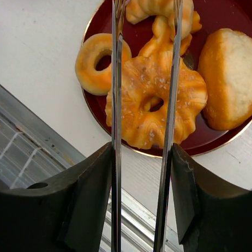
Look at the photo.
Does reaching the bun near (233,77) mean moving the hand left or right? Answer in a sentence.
The bun near (233,77) is positioned to the gripper's right.
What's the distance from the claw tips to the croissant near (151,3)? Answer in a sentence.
The croissant near (151,3) lies roughly 10.0 inches from the fingertips.
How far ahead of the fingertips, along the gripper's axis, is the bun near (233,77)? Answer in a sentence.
Along the tool axis, the bun near (233,77) sits beyond the tool tip by 5.6 inches.
